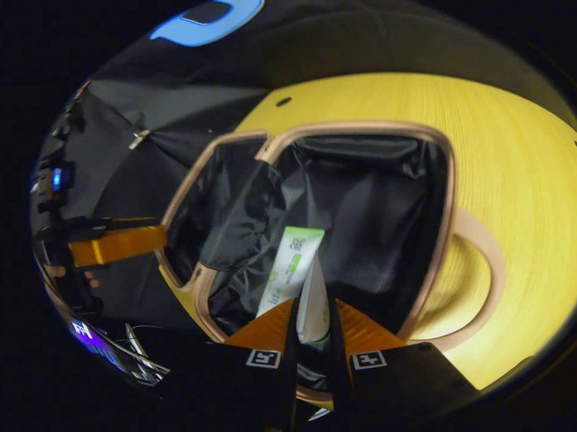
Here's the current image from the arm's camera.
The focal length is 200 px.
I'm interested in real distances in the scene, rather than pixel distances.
(1) dist the spot at pixel 294,90 to the spot at pixel 178,320?
Solution: 116.0 centimetres
(2) dist the spot at pixel 341,256 to the spot at pixel 229,261?
Solution: 14.1 centimetres
(3) dist the spot at pixel 305,315 to the spot at pixel 251,222?
Solution: 16.9 centimetres
(4) What's the depth of the spot at pixel 341,256 in this frame?
Solution: 19.5 centimetres
(5) Does the gap between the lens and the spot at pixel 294,90 exceed 86 centimetres? Reply YES or NO.
Solution: NO
(6) Nearer to camera: the spot at pixel 305,315, or the spot at pixel 251,222?
Solution: The spot at pixel 305,315
(7) Guess how far the spot at pixel 467,228 is from the lens.
Solution: 11.4 centimetres
